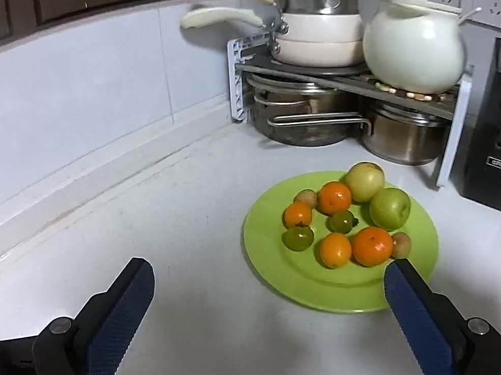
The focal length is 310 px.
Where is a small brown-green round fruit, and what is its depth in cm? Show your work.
Position in the image: (299, 238)
Edges: (282, 238), (314, 238)
Apparent size = 314 - 282 = 32 px
Real size ~ 3.4 cm
Distance = focal length * real size / apparent size = 310 * 3.4 / 32 = 32.9 cm
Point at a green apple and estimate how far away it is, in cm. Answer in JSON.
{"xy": [390, 208], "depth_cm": 33.1}
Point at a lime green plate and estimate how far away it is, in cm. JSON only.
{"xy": [353, 288], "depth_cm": 28.2}
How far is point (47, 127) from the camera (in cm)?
34.2
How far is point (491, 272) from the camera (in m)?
0.287
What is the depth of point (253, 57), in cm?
53.9
